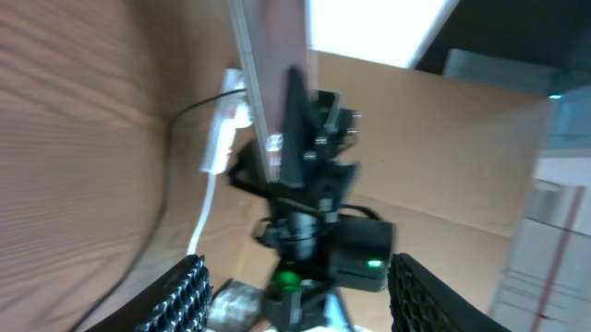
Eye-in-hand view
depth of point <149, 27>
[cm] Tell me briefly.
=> The estimated depth of point <149, 27> from the camera is 35.3cm.
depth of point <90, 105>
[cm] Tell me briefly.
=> The estimated depth of point <90, 105> from the camera is 30.7cm.
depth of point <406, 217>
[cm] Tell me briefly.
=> The estimated depth of point <406, 217> from the camera is 90.7cm.
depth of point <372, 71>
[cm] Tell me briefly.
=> The estimated depth of point <372, 71> from the camera is 92.9cm.
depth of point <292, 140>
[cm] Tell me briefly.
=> The estimated depth of point <292, 140> from the camera is 21.0cm.
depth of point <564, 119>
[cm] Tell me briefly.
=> The estimated depth of point <564, 119> from the camera is 265.4cm.
